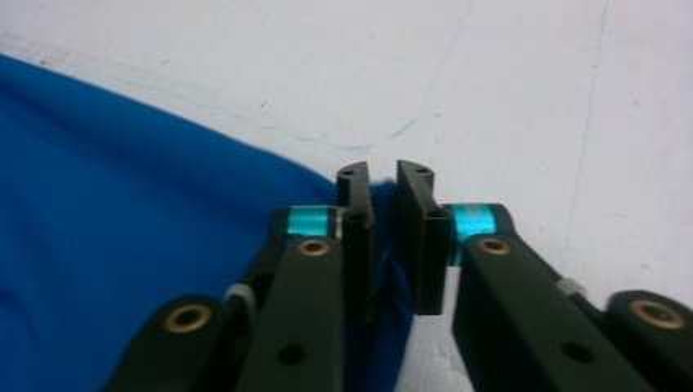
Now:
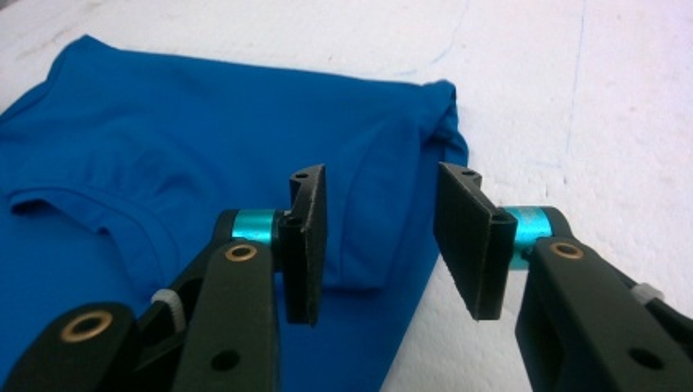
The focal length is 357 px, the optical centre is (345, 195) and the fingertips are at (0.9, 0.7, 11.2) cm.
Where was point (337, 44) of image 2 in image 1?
[276, 83]
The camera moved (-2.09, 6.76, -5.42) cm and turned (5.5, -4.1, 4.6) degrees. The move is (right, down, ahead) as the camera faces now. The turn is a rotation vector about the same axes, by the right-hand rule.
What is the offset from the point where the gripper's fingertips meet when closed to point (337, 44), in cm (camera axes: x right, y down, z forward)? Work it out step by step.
Match in image 1: (276, 83)
Lens distortion: small
With the camera's turn undone = (276, 83) rotated by (-5.5, 4.1, -4.6) degrees = (296, 125)
Parallax in y = 125 − 44 = 81 px
Pixels from centre = 125 − 195 = -70 px
Depth = (focal length × move down − pixels from centre × move ahead) ÷ parallax = (357 × 6.76 − (-70) × (-5.42)) ÷ 81 = (2413.32 − 379.4) ÷ 81 = 2033.92 ÷ 81 = 25.1 cm
Right of the camera = (x − centre x) × depth ÷ focal length = (337 − 345) × 25.1 ÷ 357 = -0.6 cm
Down from the camera = (y − centre y) × depth ÷ focal length = (44 − 195) × 25.1 ÷ 357 = -10.6 cm
Offset = (right, down, depth) − fingertips = (-0.6, -10.6, 25.1) − (0.9, 0.7, 11.2) = (-1.5, -11.3, 13.9) cm
Between the fingers? no
